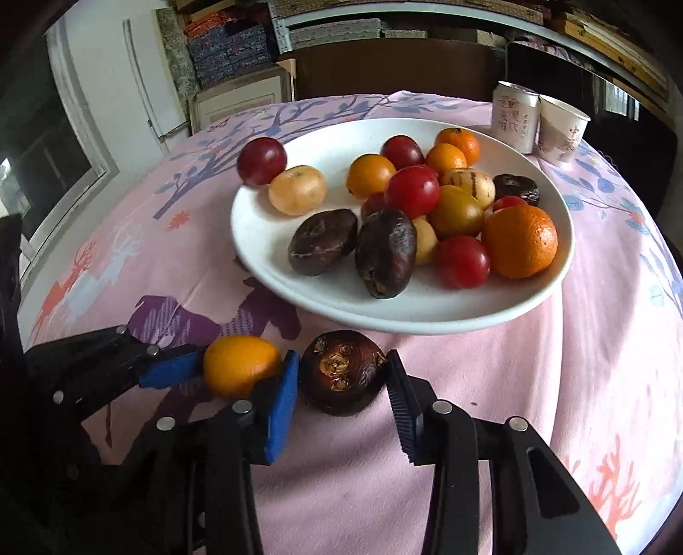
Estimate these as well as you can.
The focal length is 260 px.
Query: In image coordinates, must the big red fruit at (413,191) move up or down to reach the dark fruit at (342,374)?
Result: down
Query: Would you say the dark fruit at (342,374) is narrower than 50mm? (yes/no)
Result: Yes.
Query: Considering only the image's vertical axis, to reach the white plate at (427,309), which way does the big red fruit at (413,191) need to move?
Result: down
